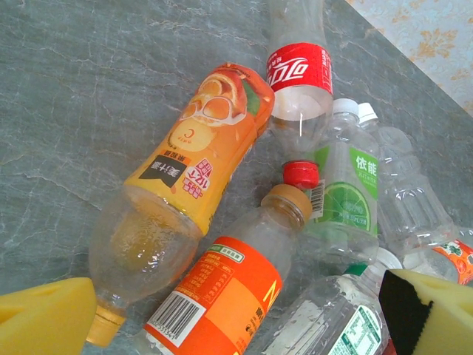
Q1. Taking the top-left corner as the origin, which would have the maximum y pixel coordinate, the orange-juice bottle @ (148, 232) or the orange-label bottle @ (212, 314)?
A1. the orange-label bottle

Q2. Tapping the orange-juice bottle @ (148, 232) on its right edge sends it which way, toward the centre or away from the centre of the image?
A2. away from the centre

